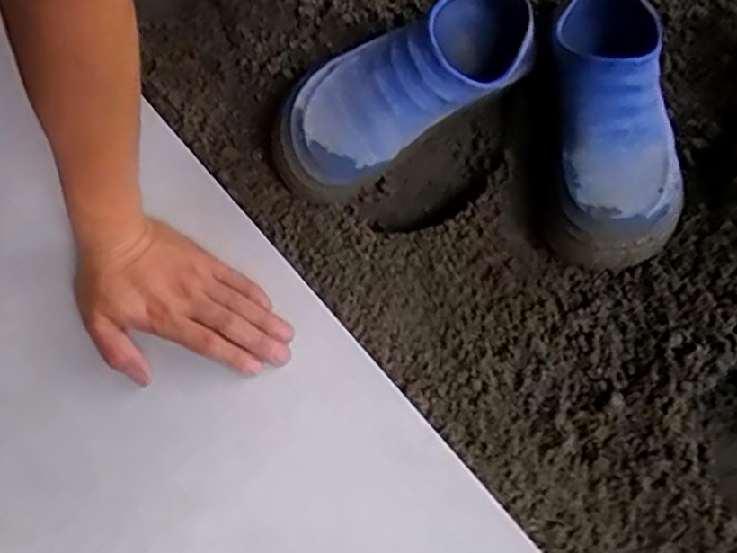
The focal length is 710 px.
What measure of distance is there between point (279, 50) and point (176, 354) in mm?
293

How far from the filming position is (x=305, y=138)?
1.933ft

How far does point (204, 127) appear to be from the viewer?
2.116 ft

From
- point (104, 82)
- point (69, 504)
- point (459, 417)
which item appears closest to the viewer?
point (104, 82)

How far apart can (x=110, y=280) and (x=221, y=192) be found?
13.7cm

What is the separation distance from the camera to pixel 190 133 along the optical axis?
64.1cm

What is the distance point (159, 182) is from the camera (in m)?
0.607

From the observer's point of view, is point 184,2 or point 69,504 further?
point 184,2

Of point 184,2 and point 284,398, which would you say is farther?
point 184,2

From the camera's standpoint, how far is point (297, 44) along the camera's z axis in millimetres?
651

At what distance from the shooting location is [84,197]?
486 millimetres

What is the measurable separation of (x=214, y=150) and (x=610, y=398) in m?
0.395

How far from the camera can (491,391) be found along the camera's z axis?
1.907 ft

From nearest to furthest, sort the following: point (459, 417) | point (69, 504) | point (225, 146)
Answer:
point (69, 504), point (459, 417), point (225, 146)

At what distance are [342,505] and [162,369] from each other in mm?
175

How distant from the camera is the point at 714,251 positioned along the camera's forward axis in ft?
1.962

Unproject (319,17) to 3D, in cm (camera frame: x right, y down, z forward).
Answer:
(-4.5, -23.8, 64.7)

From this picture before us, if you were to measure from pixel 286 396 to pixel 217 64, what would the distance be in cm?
32.1

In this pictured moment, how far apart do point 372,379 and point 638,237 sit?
0.239 meters

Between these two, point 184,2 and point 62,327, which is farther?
point 184,2

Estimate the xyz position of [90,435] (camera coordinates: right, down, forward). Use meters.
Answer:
(-0.212, 0.121, 0.536)

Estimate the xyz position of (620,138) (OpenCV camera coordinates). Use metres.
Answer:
(0.206, -0.114, 0.590)

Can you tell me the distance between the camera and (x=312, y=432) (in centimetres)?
55.7
